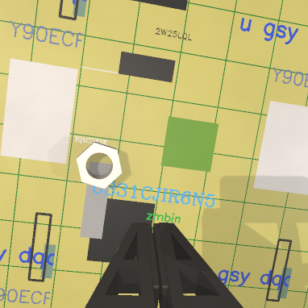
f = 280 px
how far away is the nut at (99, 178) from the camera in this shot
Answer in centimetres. 21.7
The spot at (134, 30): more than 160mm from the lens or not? yes
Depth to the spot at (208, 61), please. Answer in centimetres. 24.0
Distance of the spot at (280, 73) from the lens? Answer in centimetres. 25.4
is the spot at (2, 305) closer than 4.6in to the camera no
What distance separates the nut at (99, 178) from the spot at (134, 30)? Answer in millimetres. 122
